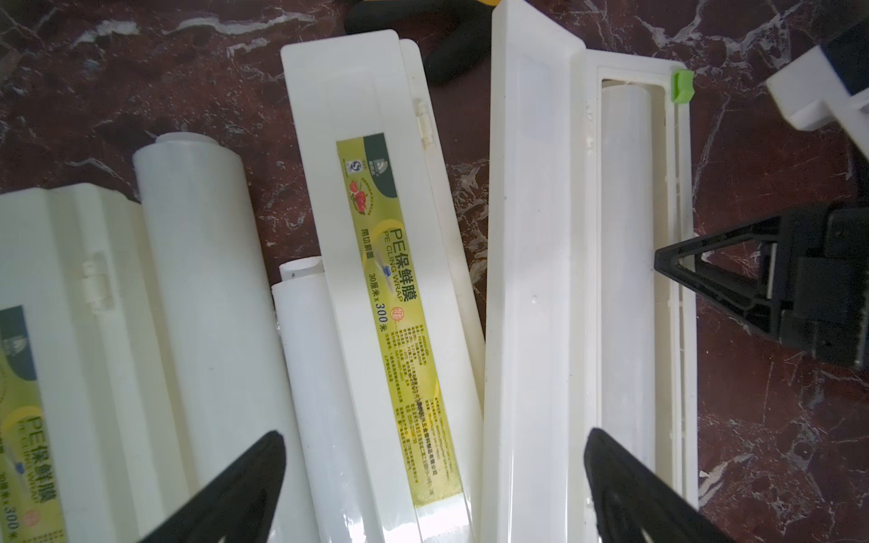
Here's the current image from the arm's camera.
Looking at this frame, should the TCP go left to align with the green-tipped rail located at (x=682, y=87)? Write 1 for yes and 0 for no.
0
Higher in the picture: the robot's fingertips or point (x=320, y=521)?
The robot's fingertips
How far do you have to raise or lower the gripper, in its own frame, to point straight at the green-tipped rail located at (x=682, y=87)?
Up: 100 millimetres
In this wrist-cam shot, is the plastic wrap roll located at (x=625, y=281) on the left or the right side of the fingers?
Right
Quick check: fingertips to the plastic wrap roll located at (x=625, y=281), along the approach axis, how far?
137 millimetres
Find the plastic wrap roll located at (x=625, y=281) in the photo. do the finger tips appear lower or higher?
Lower
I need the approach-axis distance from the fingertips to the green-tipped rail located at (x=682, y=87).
196 millimetres
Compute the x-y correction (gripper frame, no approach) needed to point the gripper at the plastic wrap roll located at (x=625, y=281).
Right: 144 millimetres / down: 22 millimetres
